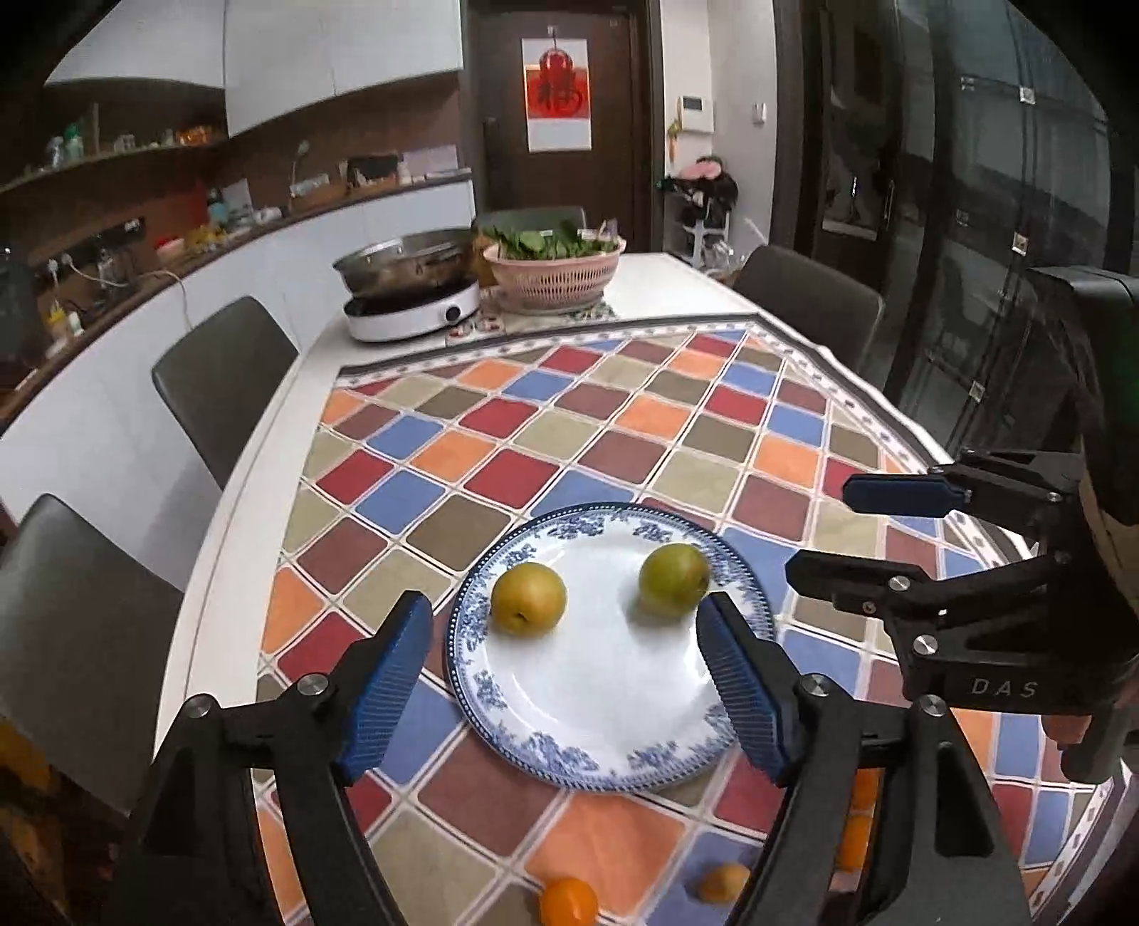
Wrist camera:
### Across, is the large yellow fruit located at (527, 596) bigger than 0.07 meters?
no

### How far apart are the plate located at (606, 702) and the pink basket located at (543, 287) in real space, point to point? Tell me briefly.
Straight line: 0.611 meters.

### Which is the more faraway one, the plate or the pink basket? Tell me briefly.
The pink basket, by depth.

